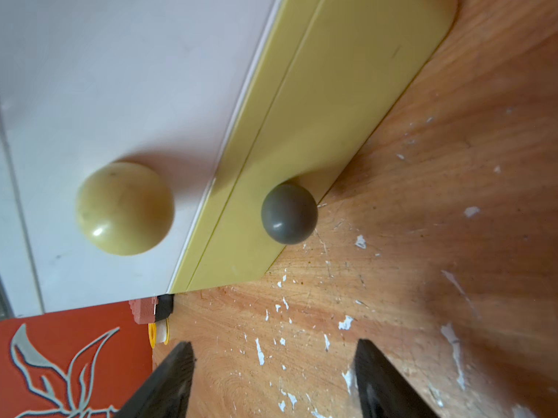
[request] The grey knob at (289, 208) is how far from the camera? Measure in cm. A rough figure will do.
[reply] 12 cm
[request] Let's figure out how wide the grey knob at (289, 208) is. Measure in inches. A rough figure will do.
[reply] 1 in
